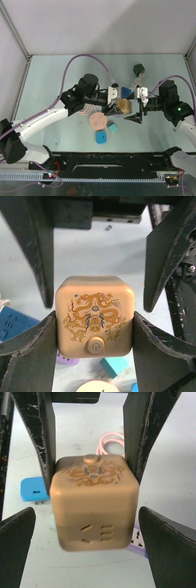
### Distance of the cube located at (93, 502) from the gripper fingertips in inches?
It's 1.7 inches.

